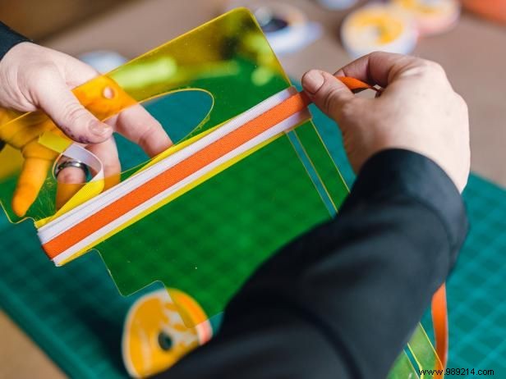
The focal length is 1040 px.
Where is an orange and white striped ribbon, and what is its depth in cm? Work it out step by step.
Position in the image: (171, 175)
Endpoints: (45, 249), (306, 99)
Apparent size = sqrt((306 - 45)**2 + (249 - 99)**2) = 301 px
Physical size ~ 21.7 cm
Distance from the camera = focal length * physical size / apparent size = 1040 * 21.7 / 301 = 75.0 cm
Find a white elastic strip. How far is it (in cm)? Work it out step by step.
Position in the image: (156, 168)
Endpoints: (40, 237), (294, 89)
Apparent size = sqrt((294 - 40)**2 + (237 - 89)**2) = 294 px
Physical size ~ 20.8 cm
Distance from the camera = focal length * physical size / apparent size = 1040 * 20.8 / 294 = 73.6 cm
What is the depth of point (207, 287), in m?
0.840
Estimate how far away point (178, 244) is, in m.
0.839
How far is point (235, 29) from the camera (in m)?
0.776
